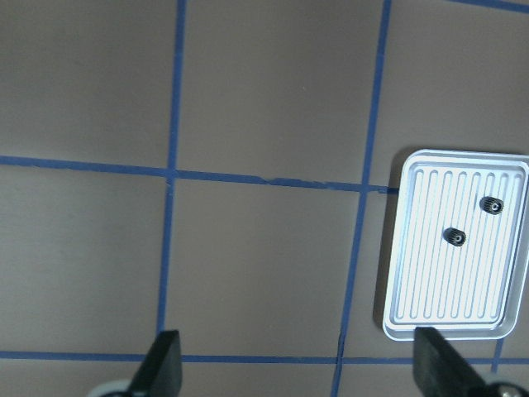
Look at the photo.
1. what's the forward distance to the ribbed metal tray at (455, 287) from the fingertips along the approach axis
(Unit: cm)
The ribbed metal tray at (455, 287) lies ahead of the gripper tips, along the gripper axis, by 33.2 cm.
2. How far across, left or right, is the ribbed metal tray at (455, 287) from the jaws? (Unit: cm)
To line the gripper up with the ribbed metal tray at (455, 287), it needs to move 23.0 cm right.
